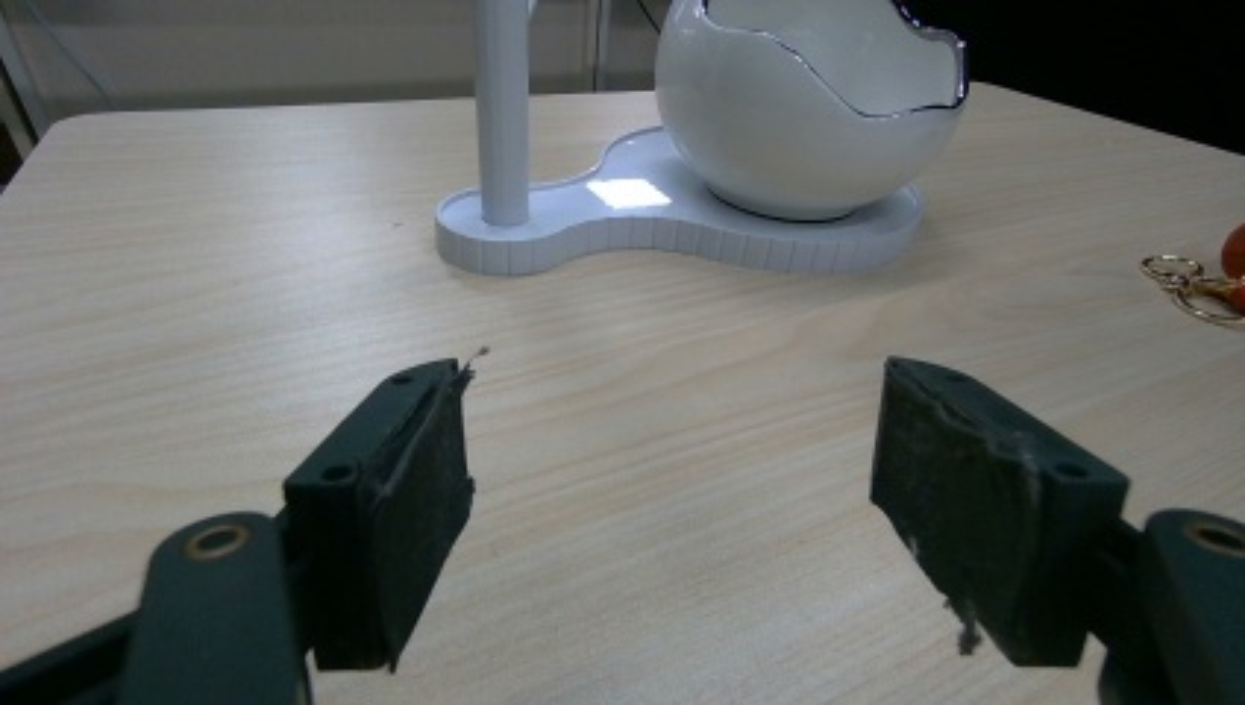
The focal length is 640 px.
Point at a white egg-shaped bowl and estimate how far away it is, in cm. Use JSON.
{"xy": [814, 89], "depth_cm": 23.0}
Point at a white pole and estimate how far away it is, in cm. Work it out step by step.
Pixel: (494, 171)
Edge pixels: (477, 113), (527, 113)
Size in the image = 527 − 477 = 50 px
Real size ≈ 1.9 cm
Depth = focal length × real size / size in the image = 640 × 1.9 / 50 = 24.3 cm
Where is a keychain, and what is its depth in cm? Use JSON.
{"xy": [1178, 271], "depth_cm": 31.5}
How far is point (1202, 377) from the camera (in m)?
0.247
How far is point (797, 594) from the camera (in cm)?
15.0
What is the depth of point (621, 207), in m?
0.288
